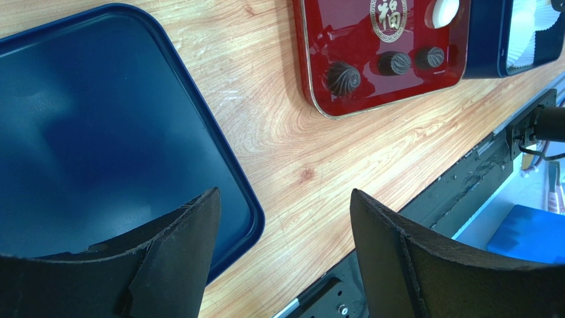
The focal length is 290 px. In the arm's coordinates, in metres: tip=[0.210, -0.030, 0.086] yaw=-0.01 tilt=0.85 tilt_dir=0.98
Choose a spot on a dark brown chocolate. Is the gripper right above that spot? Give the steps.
Dark brown chocolate: pixel (344, 75)
Where the gripper would land: (227, 168)
Error right in the image ~ 0.101 m
Error up in the image ~ 0.073 m
Image right, in the arm's axes = (cos(yaw), sin(yaw)) = (cos(-0.01), sin(-0.01)) = (1.000, -0.010)
Image up, in the arm's axes = (-sin(yaw), cos(yaw)) = (0.010, 1.000)
Move = error right * image right + error up * image up = 0.101 * (1.000, -0.010) + 0.073 * (0.010, 1.000) = (0.102, 0.072) m
Target = tip + move = (0.210, -0.030) + (0.102, 0.072) = (0.312, 0.042) m
Length of the move = sqrt(0.102**2 + 0.072**2) = 0.125 m
Lined up (within 0.02 m)? 0.125 >= 0.02, so no
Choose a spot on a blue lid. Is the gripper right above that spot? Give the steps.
Blue lid: pixel (114, 146)
Where the gripper would land: (227, 168)
Error right in the image ~ -0.072 m
Error up in the image ~ 0.022 m
Image right, in the arm's axes = (cos(yaw), sin(yaw)) = (cos(-0.01), sin(-0.01)) = (1.000, -0.010)
Image up, in the arm's axes = (-sin(yaw), cos(yaw)) = (0.010, 1.000)
Move = error right * image right + error up * image up = -0.072 * (1.000, -0.010) + 0.022 * (0.010, 1.000) = (-0.072, 0.023) m
Target = tip + move = (0.210, -0.030) + (-0.072, 0.023) = (0.138, -0.007) m
Length of the move = sqrt((-0.072)**2 + 0.023**2) = 0.076 m
Lined up (within 0.02 m)? 0.076 >= 0.02, so no
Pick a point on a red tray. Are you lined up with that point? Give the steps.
Red tray: pixel (344, 34)
Where the gripper would land: (227, 168)
Error right in the image ~ 0.112 m
Error up in the image ~ 0.110 m
Image right, in the arm's axes = (cos(yaw), sin(yaw)) = (cos(-0.01), sin(-0.01)) = (1.000, -0.010)
Image up, in the arm's axes = (-sin(yaw), cos(yaw)) = (0.010, 1.000)
Move = error right * image right + error up * image up = 0.112 * (1.000, -0.010) + 0.110 * (0.010, 1.000) = (0.113, 0.109) m
Target = tip + move = (0.210, -0.030) + (0.113, 0.109) = (0.323, 0.079) m
Length of the move = sqrt(0.113**2 + 0.109**2) = 0.157 m
Lined up (within 0.02 m)? 0.157 >= 0.02, so no
